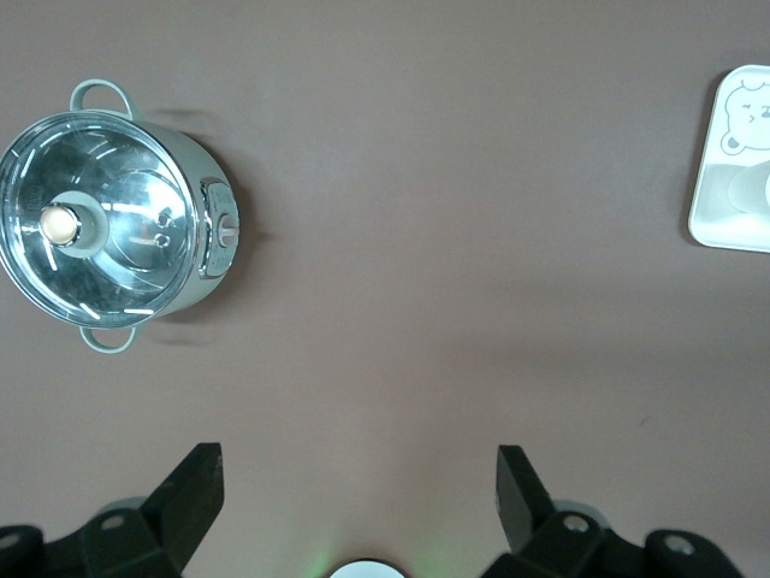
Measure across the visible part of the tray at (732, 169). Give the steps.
Real span: about 21.6 cm
Opposite edges: (729, 72), (729, 248)
Span in the image = 248 - 72 = 176 px
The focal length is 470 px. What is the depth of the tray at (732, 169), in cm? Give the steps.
Distance = focal length * real span / span in the image = 470 * 21.6 / 176 = 57.7 cm
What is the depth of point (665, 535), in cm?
10.4
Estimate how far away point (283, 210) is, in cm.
63.6
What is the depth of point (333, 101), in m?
0.608
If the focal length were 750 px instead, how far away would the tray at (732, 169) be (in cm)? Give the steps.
Distance = focal length * real span / span in the image = 750 * 21.6 / 176 = 92.0 cm
